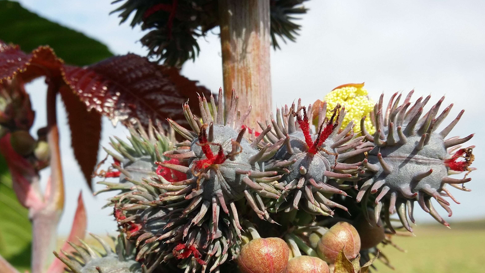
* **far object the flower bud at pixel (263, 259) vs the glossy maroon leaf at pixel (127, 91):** glossy maroon leaf
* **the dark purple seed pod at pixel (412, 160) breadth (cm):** 3
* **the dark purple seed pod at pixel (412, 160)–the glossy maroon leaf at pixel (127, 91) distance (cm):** 7
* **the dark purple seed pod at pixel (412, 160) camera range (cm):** 12
